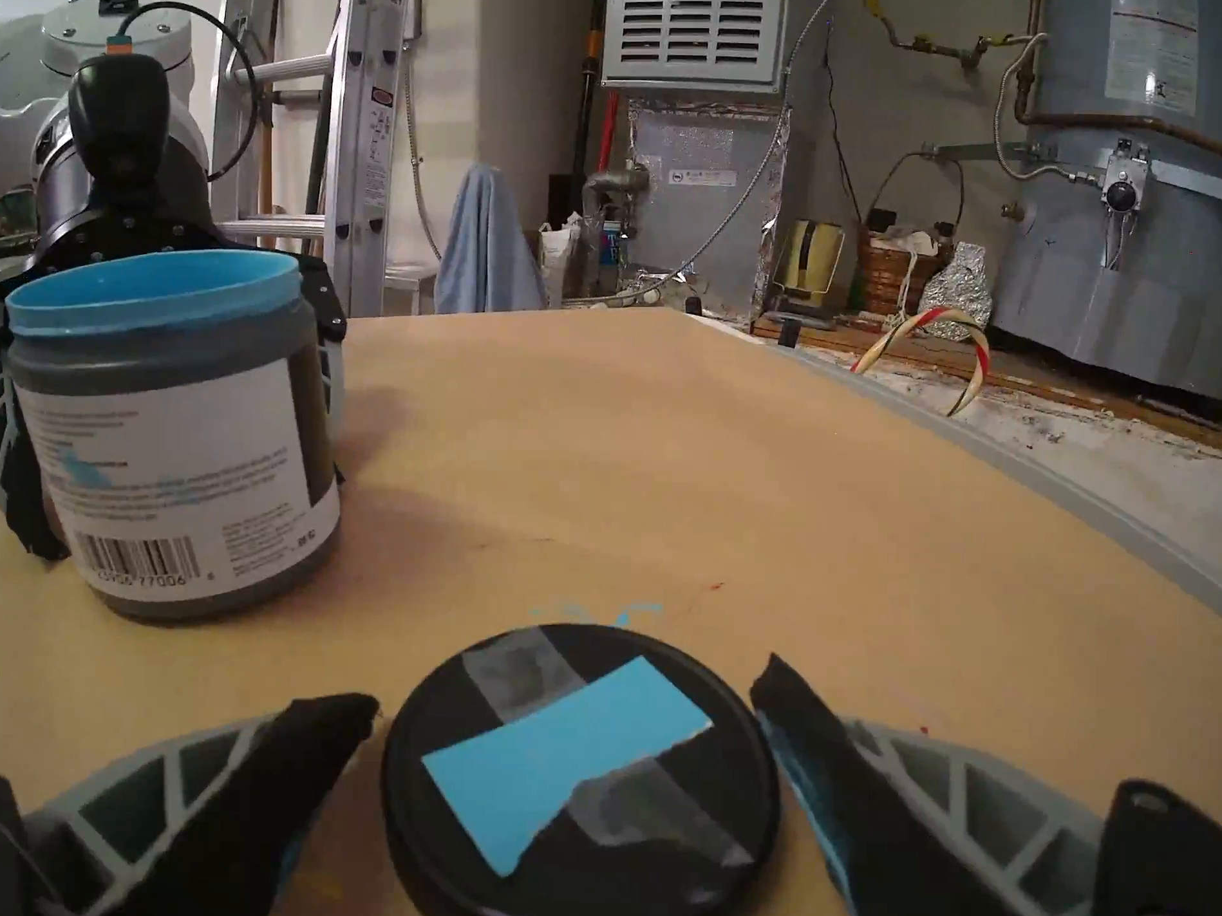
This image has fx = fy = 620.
[request] Suppose a robot must pull the paint jar seen at (x=165, y=373), not push it, so it ends up further off-centre in the image. Which side of the paint jar seen at (x=165, y=373) should the gripper hold, left or right?
[reply] Left
[request] A gripper starting at the camera moves straight at a fixed speed. Which of the paint jar seen at (x=165, y=373) or the ladder seen at (x=366, y=40) takes less time to reach?
[reply] The paint jar
[request] If this photo were flipped left to right, would the ladder seen at (x=366, y=40) appear to the right or left of the round black lid seen at (x=646, y=865)?
[reply] Right
[request] For the paint jar seen at (x=165, y=373) to come early in a sideways sweep across the picture, which side should the sweep start on, left or right?
[reply] Left
[request] Measuring how far the ladder seen at (x=366, y=40) is from the round black lid seen at (x=646, y=865), with the tape's end hooked on the ladder seen at (x=366, y=40), which way does the tape run across the photo: left or right?
[reply] Right
[request] Suppose we store range-from-camera for the paint jar seen at (x=165, y=373) and the ladder seen at (x=366, y=40). Which gets the maximum of the two ranges, the ladder seen at (x=366, y=40) or the paint jar seen at (x=165, y=373)?
[reply] The ladder
